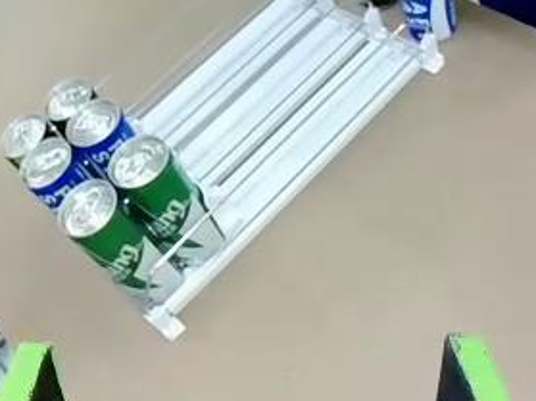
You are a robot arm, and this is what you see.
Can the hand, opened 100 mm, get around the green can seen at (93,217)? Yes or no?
Yes.
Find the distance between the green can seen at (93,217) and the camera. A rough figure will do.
519 mm.
